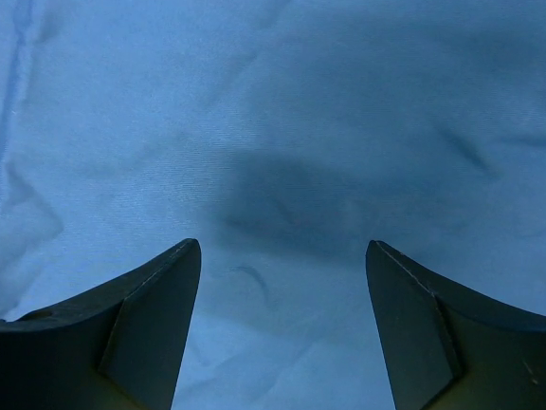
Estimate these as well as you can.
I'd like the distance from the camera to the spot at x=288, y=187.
16 centimetres.

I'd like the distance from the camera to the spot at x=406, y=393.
10 centimetres.

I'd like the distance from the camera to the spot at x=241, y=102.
15 centimetres.

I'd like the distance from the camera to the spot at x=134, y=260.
18 centimetres.

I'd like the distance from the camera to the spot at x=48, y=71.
15 centimetres.

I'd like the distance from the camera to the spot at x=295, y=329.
19 centimetres.

